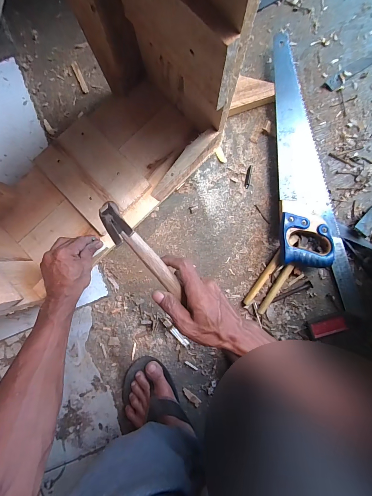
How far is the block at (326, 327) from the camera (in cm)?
53.8
